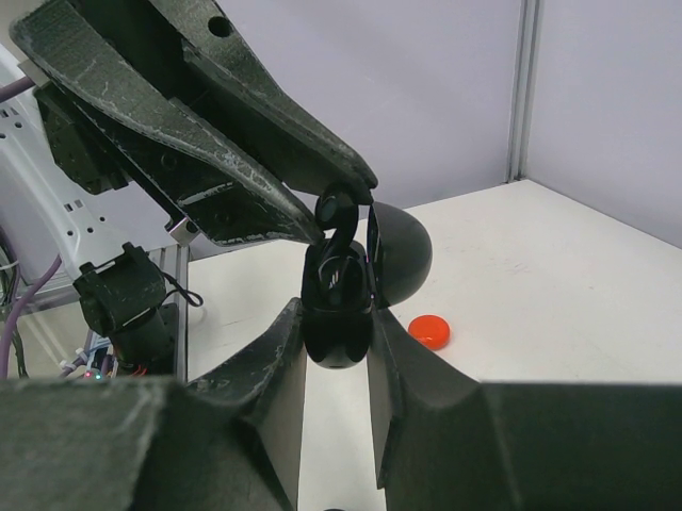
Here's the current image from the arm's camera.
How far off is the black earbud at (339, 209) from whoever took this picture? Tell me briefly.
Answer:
Somewhere near 12.3 cm.
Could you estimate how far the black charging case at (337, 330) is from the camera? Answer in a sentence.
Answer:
Its depth is about 11.9 cm.
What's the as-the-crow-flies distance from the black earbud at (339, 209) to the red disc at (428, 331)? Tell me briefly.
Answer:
~38.9 cm
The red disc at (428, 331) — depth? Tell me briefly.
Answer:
Looks like 48.5 cm.
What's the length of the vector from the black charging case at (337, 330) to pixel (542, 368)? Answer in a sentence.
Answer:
The distance is about 39.9 cm.
